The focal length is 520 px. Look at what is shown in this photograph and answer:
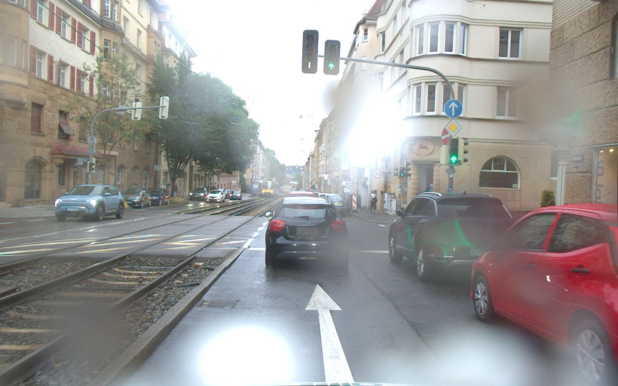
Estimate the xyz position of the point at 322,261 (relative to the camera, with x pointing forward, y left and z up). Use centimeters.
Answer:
(1038, -16, -137)

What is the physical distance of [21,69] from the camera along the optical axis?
29.0m

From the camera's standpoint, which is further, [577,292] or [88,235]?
[88,235]

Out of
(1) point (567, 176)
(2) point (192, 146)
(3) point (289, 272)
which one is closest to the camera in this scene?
(3) point (289, 272)

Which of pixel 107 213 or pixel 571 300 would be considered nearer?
pixel 571 300

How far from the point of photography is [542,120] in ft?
45.4

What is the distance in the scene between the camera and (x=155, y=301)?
7535 mm

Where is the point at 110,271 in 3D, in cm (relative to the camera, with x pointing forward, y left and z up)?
(1025, 402, -152)

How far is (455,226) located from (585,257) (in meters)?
4.35

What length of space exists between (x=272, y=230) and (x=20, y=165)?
25697 millimetres

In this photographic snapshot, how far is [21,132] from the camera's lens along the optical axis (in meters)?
30.2

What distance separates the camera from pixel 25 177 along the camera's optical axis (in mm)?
30768

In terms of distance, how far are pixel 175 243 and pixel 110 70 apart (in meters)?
25.5

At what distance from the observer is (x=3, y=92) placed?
93.1 ft

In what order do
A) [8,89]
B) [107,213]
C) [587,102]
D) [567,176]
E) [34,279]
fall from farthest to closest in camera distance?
1. [8,89]
2. [107,213]
3. [567,176]
4. [587,102]
5. [34,279]

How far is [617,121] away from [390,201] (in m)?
24.2

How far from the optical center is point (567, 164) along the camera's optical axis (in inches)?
523

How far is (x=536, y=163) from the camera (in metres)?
29.4

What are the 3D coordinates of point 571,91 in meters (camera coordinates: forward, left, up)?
(13.25, -6.57, 2.38)

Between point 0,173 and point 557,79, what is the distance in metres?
33.8

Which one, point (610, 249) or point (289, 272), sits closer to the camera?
point (610, 249)

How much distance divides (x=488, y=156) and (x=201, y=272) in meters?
22.9

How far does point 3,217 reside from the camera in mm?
24760
